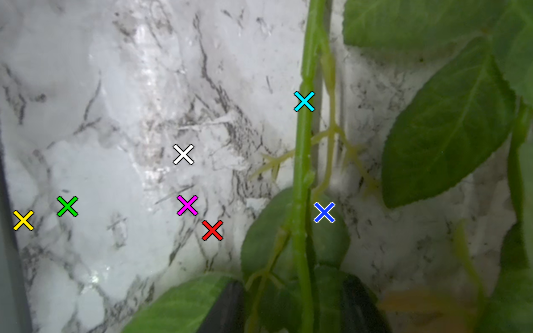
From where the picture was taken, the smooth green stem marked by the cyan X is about 95 millimetres away.
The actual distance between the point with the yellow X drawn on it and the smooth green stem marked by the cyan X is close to 106 millimetres.
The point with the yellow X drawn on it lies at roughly 111 millimetres from the camera.
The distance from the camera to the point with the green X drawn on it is 109 millimetres.
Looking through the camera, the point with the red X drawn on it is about 111 millimetres away.
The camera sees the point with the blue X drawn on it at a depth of 103 millimetres.
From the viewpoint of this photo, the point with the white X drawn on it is 103 millimetres away.
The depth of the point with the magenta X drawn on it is 108 millimetres.
